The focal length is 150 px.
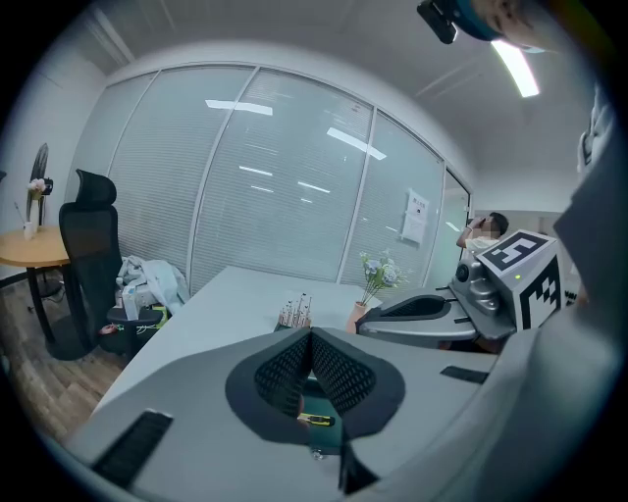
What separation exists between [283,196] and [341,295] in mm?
759

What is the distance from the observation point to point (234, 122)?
2.546 ft

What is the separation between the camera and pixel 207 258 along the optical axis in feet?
2.91

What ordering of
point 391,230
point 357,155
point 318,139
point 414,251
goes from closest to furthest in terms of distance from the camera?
point 318,139
point 357,155
point 391,230
point 414,251

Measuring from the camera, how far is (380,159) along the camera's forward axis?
43.53 inches

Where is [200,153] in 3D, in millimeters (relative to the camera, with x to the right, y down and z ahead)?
(-781, -676, 761)

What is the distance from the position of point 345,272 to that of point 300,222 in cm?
53.2

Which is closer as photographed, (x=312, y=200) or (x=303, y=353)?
(x=303, y=353)

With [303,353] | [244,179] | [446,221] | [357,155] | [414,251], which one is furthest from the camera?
[446,221]

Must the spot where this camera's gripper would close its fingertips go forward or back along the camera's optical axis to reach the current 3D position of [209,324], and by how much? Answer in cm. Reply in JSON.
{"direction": "forward", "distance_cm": 24.9}

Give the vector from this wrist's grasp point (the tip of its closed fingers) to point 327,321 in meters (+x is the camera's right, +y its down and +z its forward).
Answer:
(0.045, 0.230, 0.455)

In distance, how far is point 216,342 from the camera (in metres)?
0.30

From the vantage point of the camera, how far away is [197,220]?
0.83 m

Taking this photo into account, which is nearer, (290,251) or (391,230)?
(290,251)

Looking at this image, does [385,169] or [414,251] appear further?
[414,251]

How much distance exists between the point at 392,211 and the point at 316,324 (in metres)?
1.16

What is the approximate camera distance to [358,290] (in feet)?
3.58

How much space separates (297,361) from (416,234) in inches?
64.90

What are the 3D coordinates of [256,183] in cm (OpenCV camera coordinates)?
(-38.3, -44.9, 89.9)

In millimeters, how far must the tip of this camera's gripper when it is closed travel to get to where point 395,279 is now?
397

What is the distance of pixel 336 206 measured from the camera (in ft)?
3.49

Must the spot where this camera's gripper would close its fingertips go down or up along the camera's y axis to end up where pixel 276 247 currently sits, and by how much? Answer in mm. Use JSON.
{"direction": "up", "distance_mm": 78}

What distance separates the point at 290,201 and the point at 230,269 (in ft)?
1.96

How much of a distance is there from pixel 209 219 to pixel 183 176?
37.1cm

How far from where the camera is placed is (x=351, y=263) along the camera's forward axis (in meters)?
1.17

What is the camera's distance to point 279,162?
91.2 cm

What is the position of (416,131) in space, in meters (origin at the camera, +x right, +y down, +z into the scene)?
(1.118, -1.308, 1.160)
